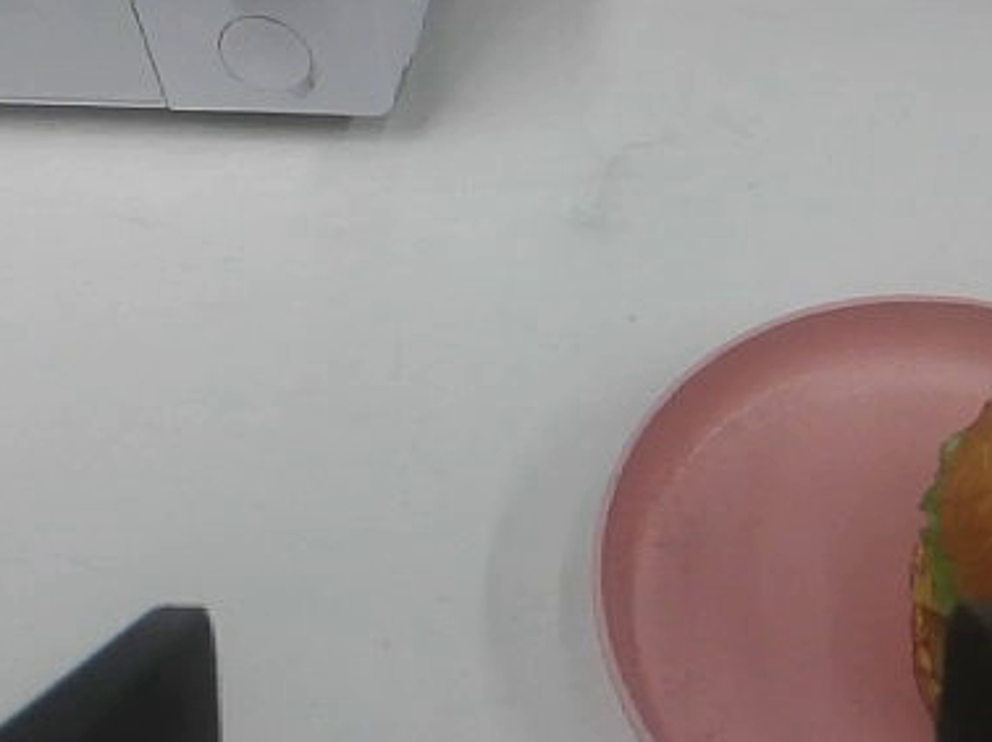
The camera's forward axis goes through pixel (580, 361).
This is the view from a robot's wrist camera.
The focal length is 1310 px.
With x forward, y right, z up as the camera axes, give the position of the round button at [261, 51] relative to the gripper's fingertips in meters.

(0.384, -0.123, 0.148)

